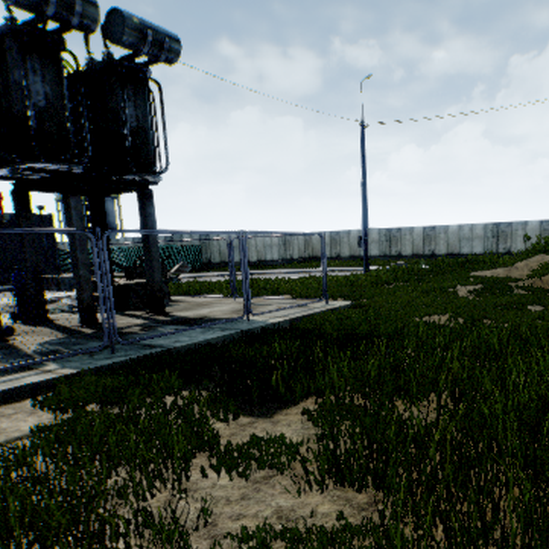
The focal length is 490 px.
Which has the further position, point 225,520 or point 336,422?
point 336,422

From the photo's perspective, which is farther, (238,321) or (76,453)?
(238,321)

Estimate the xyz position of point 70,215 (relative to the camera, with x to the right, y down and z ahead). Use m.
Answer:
(-4.77, -1.30, 12.76)

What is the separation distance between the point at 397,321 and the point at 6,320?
11307 millimetres

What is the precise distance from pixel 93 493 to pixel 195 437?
1.03 meters

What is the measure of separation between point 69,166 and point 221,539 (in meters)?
11.1

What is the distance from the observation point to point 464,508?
10.6ft

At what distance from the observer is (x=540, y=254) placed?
17.4 m

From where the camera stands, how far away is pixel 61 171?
513 inches

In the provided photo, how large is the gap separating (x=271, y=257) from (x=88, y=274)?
126 ft

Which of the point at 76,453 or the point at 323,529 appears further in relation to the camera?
the point at 76,453

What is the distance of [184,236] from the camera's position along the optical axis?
51.1 metres

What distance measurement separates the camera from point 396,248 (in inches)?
1988

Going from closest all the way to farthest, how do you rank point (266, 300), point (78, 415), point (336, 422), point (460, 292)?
point (336, 422) < point (78, 415) < point (460, 292) < point (266, 300)

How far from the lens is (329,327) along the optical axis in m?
10.3

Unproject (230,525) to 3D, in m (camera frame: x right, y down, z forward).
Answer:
(-0.32, 1.80, 3.34)

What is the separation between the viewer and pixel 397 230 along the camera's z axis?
5031 centimetres

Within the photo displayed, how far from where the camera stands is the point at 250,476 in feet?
13.0

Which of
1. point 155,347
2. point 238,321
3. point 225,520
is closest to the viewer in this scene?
point 225,520

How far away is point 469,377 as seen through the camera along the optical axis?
17.8ft

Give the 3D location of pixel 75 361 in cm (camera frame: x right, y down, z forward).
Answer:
(-333, 153, 868)

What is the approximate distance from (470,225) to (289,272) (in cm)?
1974

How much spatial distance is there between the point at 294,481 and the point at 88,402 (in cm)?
379
